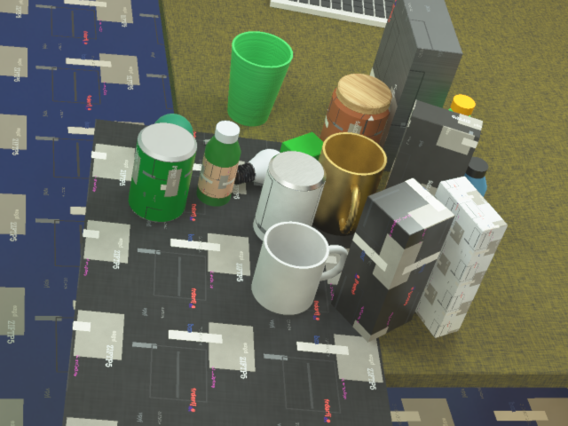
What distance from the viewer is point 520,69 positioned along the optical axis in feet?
6.137

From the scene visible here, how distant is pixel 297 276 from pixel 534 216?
45.4 centimetres

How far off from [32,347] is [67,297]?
0.163 m

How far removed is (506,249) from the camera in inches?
59.66

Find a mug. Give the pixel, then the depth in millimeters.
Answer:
[345, 185], 1406 millimeters

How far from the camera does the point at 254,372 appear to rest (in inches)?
49.72

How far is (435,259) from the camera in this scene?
1300mm

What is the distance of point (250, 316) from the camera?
4.348 feet

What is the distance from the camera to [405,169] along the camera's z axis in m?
1.409

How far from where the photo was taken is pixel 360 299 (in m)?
1.318

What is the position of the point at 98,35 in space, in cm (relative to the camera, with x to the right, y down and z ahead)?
(-54.2, -52.1, 323.0)

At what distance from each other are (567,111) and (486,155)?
0.224 metres

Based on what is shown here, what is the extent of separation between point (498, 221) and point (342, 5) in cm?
73.0

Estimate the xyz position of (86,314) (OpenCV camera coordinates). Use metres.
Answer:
(-0.228, 0.117, 1.274)

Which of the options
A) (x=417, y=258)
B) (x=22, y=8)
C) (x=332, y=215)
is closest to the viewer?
(x=417, y=258)

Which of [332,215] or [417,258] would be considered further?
[332,215]

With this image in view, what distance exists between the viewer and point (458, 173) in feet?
4.572

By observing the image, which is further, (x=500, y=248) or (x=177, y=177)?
(x=500, y=248)
